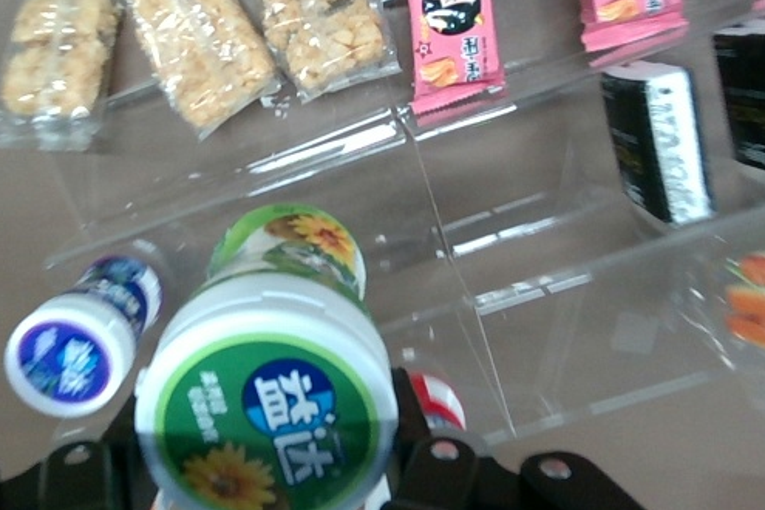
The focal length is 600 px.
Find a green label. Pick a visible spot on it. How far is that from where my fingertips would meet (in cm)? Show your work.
Where the fingertips would meet: pixel (281, 391), depth ~ 15.5 cm
Green label: pixel (269, 431), depth ~ 12.1 cm
Forward = object depth - fingertip depth = 12.1 - 15.5 = -3.4 cm
Right of the fingertips ~ 0.0 cm
Down from the fingertips ~ -0.3 cm
Straight-line distance = sqrt(forward**2 + right**2 + down**2) = sqrt((-3.4)**2 + 0.0**2 + (-0.3)**2) = 3.4 cm
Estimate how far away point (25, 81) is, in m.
0.382
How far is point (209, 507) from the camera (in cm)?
12.5
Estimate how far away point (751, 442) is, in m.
0.470
